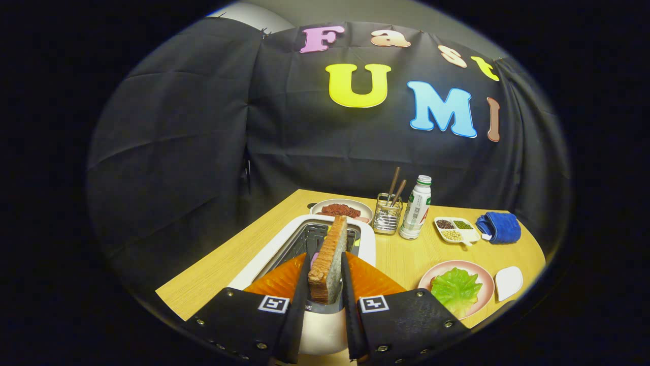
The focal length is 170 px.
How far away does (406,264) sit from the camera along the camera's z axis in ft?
1.08

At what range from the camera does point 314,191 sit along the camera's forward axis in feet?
2.55

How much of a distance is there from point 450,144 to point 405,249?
0.60 meters

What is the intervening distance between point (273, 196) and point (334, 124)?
0.56 meters

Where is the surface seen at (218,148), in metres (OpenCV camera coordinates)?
(-0.543, -0.232, 0.656)

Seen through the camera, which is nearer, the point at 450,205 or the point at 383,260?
the point at 383,260

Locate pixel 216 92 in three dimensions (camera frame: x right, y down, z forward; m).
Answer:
(-0.536, -0.525, 0.509)

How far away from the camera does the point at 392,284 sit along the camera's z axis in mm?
80

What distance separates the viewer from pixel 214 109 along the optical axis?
1.794ft

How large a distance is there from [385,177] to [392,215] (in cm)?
35.0

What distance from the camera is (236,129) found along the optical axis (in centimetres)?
72.6

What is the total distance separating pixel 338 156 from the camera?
2.514ft

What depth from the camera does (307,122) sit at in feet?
2.43

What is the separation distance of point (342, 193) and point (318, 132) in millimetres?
359

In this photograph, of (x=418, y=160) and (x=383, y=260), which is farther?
(x=418, y=160)

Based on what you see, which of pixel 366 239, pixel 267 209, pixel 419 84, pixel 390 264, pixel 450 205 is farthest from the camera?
pixel 267 209

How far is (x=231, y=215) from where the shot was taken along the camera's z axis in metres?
0.84

